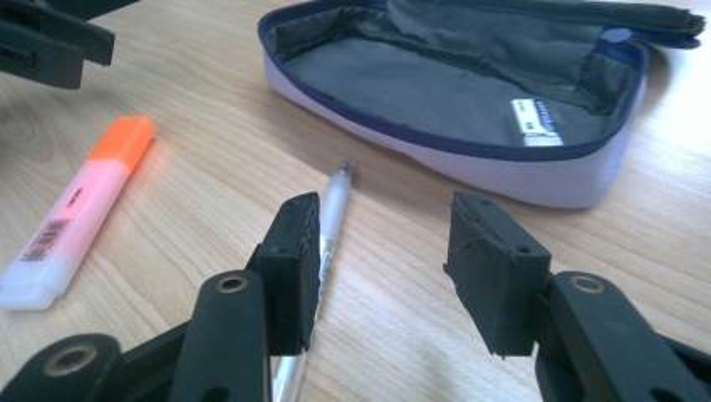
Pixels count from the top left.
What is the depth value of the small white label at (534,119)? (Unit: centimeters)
18.5 cm

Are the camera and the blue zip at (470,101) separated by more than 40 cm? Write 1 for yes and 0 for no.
0

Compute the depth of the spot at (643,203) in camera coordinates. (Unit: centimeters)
16.7 cm

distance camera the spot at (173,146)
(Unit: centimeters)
22.7 cm

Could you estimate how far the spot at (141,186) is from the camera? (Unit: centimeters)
20.5 cm

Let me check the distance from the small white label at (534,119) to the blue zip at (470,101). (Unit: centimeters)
4.4 cm

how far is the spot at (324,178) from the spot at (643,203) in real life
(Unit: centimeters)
15.4 cm

